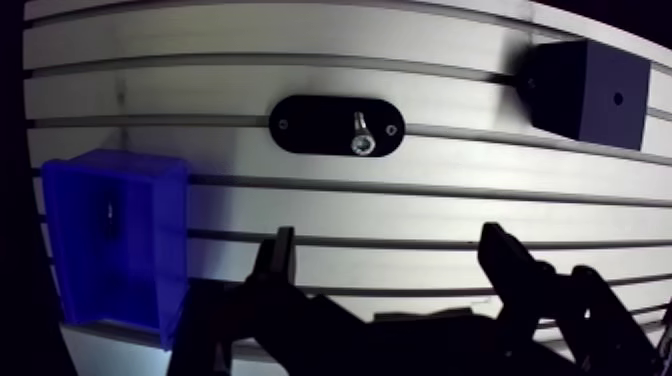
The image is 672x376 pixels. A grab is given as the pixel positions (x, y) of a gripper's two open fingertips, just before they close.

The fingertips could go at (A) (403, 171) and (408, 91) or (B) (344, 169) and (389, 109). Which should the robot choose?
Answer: B

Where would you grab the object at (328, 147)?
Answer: [[363, 90], [367, 175]]

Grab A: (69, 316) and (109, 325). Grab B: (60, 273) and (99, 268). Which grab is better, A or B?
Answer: B

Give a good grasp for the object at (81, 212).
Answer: [[149, 271], [192, 273]]

